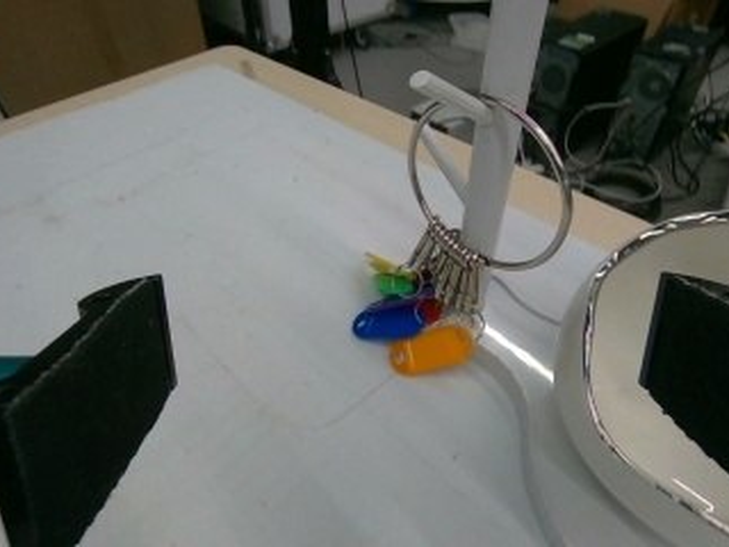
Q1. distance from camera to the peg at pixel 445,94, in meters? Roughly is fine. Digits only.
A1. 0.18

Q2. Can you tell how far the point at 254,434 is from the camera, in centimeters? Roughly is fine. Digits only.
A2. 25

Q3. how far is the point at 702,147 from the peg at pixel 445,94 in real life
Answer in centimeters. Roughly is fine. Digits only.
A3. 192

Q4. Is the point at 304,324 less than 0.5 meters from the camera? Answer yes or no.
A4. Yes

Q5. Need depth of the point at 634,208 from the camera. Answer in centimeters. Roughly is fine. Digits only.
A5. 144

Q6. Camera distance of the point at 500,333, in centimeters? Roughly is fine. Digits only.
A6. 28

